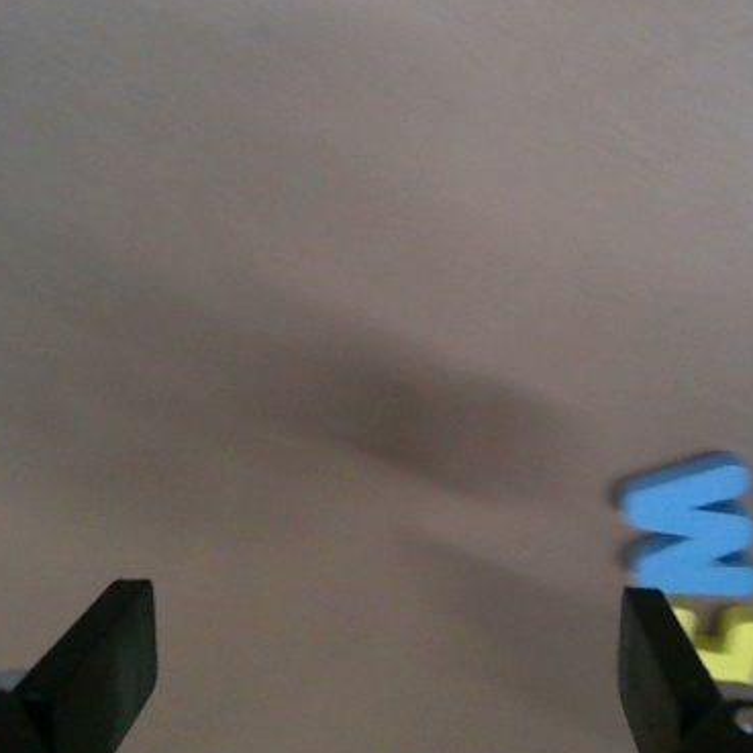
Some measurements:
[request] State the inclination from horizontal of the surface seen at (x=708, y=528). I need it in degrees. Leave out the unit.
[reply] 0
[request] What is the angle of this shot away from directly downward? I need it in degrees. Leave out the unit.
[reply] 23
